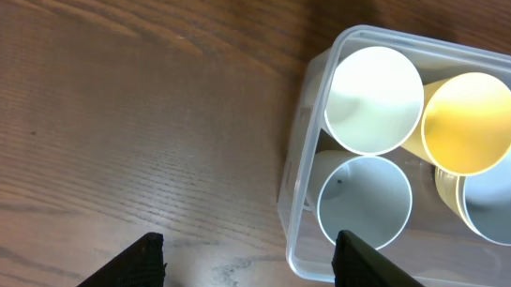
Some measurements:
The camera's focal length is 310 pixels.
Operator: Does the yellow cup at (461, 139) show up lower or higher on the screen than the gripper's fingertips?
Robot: Higher.
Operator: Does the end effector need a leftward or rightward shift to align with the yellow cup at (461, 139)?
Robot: Right.
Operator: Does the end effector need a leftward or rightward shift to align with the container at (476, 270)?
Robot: Right.
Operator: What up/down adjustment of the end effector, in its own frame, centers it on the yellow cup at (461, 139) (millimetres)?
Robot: 39 mm down.
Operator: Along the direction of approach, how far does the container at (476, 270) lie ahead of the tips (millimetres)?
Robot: Approx. 180 mm.
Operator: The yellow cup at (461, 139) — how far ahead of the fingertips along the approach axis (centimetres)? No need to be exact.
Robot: Approx. 16 cm.
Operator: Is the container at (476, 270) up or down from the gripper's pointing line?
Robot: Down.
